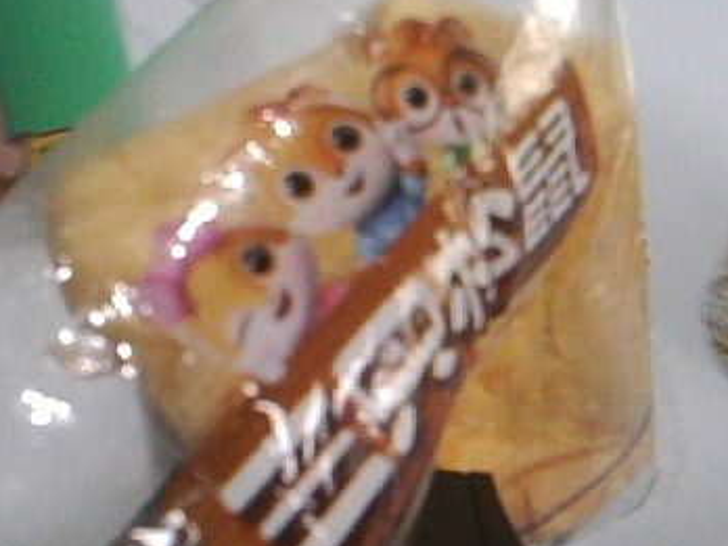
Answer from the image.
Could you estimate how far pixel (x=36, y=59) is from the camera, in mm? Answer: 226 mm
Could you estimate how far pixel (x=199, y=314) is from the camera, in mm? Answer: 99 mm
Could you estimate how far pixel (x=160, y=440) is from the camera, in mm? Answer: 97 mm
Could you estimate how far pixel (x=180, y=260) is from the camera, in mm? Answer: 103 mm
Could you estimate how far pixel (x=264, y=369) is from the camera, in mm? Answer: 96 mm
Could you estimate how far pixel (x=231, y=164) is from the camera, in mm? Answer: 109 mm
